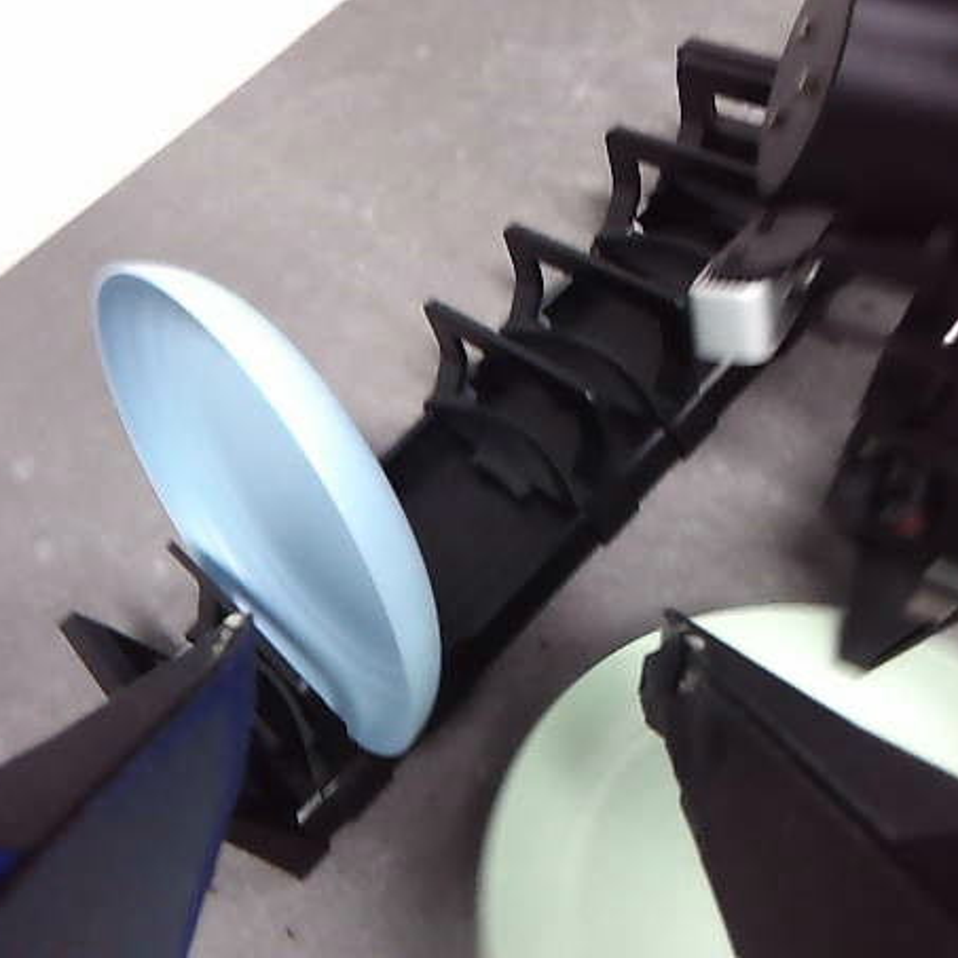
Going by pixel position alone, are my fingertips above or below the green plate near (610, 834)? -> In the image, the fingertips are above the green plate near (610, 834).
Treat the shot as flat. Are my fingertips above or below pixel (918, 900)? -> In the shot, the fingertips are above pixel (918, 900).
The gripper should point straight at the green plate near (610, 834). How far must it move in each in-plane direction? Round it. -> Move 5 cm right and 16 cm down.
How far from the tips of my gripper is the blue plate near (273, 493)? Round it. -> Around 28 cm to the blue plate near (273, 493).
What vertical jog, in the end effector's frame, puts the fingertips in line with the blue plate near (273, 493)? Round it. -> Shift 8 cm down.
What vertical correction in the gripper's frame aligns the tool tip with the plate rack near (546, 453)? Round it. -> Go 8 cm down.
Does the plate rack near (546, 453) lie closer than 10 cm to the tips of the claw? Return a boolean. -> false
